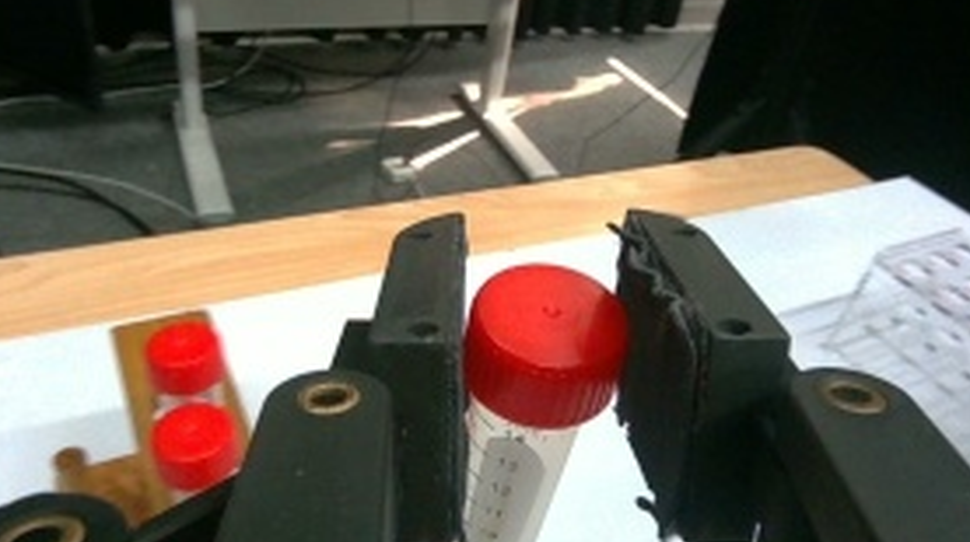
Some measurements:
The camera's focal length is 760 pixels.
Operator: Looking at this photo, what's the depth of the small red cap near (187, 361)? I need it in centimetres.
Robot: about 20.5 cm
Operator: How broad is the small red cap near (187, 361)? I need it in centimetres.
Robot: about 1.9 cm
